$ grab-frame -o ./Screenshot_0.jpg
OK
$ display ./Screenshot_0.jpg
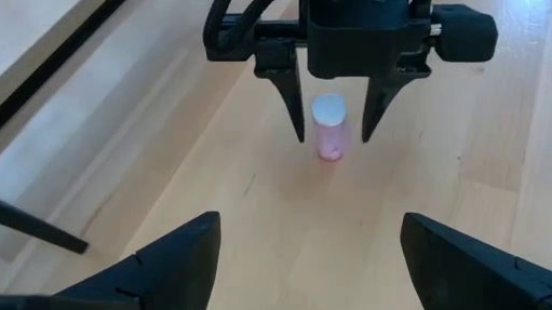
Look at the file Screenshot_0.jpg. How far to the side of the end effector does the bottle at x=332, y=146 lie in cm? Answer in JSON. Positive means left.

{"left_cm": -3.4}

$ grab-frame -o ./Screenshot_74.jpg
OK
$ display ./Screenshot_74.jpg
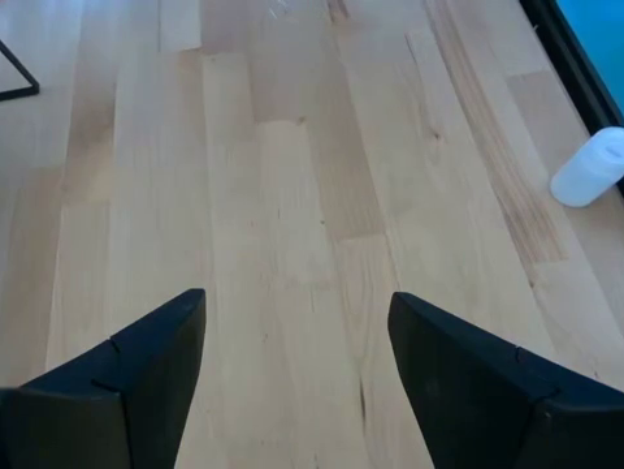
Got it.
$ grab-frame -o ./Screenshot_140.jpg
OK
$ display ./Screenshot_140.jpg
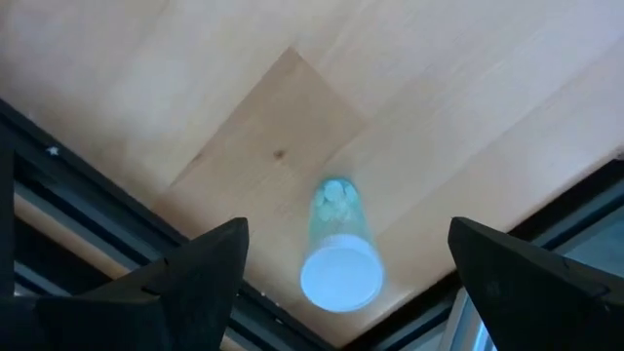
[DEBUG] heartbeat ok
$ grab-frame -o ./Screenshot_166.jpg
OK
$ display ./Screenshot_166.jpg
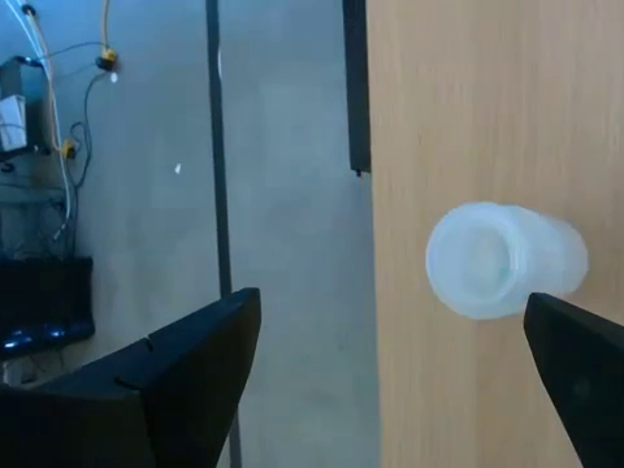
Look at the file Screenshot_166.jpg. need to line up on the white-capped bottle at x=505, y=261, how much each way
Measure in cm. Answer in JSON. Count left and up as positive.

{"left_cm": -2.9, "up_cm": 1.2}

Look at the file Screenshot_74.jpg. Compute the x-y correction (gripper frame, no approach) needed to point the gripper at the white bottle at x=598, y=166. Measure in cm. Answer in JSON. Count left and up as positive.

{"left_cm": -22.2, "up_cm": 0.4}

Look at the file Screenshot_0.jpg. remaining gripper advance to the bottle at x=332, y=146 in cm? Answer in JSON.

{"result_cm": 19.0}

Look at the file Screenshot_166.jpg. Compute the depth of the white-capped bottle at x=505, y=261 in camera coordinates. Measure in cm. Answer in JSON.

{"result_cm": 11.0}

